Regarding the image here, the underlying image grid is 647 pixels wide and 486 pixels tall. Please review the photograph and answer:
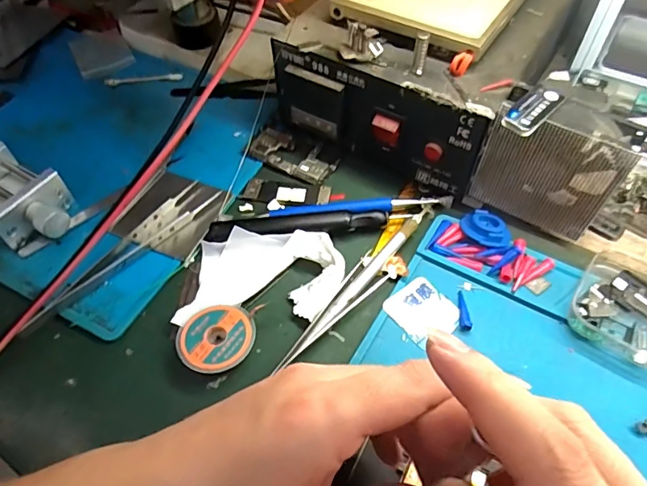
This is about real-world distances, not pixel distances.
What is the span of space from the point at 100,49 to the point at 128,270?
10.37 inches

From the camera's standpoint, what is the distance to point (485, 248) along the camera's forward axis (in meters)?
0.313

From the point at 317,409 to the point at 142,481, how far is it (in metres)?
0.071

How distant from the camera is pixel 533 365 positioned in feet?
0.898

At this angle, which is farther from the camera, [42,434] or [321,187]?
[321,187]

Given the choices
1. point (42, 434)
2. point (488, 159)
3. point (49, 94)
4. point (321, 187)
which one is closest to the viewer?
point (42, 434)

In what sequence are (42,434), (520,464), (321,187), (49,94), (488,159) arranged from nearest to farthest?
(520,464), (42,434), (488,159), (321,187), (49,94)

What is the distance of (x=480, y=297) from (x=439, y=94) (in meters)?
0.129

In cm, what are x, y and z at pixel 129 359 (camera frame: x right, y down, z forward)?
(-11.7, 7.0, 28.2)

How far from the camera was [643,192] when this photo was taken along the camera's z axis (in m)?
0.329

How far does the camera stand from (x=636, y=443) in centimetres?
24.7

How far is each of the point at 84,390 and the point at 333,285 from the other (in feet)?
0.524

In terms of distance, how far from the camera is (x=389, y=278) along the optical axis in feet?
1.010

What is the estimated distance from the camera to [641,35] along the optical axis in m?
0.462

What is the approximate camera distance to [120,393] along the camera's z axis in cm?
27.1

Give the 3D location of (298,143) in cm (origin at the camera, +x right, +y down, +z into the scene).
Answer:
(-2.0, -8.1, 38.1)

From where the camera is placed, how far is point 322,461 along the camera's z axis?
0.160 meters

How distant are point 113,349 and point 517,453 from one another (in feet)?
0.800

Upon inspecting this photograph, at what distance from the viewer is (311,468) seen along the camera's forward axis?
0.522 feet

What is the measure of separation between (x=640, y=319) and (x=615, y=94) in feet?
0.779

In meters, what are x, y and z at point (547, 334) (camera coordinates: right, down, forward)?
(0.136, 0.055, 0.284)

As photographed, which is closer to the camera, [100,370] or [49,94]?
[100,370]

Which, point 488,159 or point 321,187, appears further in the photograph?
point 321,187
